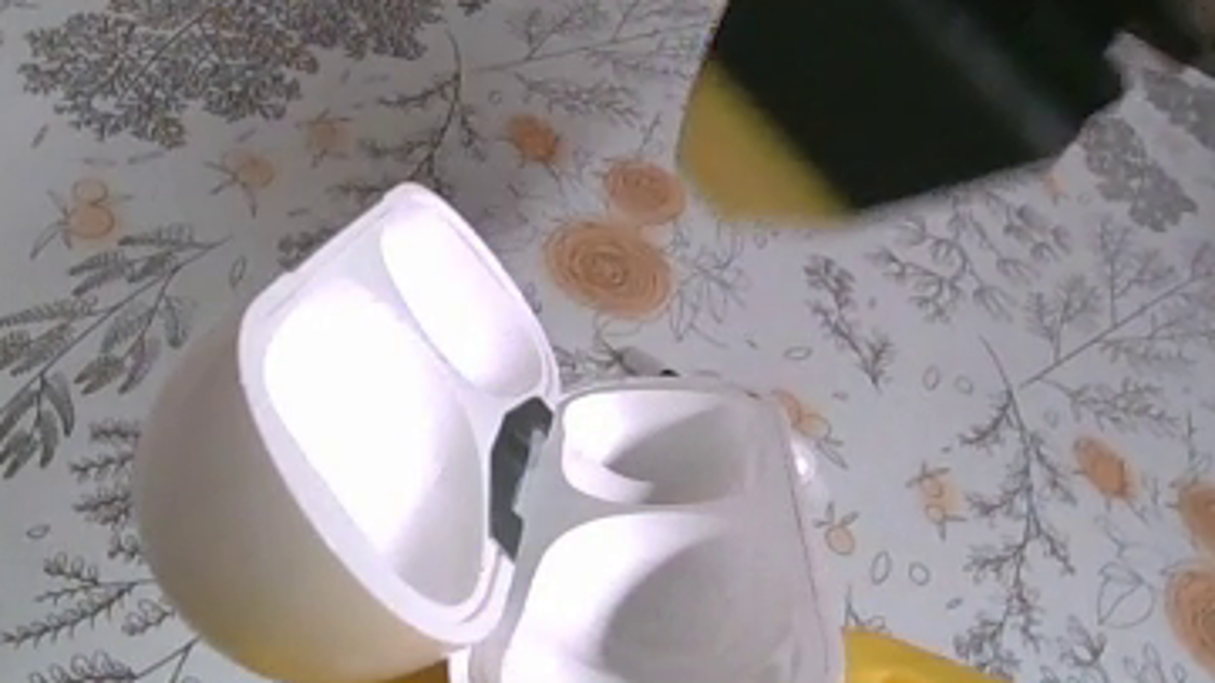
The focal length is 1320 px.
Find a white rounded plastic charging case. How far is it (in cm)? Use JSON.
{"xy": [644, 657], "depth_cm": 7.5}
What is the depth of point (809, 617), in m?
0.074
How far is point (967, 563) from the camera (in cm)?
35.1
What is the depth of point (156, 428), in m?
0.066
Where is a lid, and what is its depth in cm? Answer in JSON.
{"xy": [395, 307], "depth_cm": 8.8}
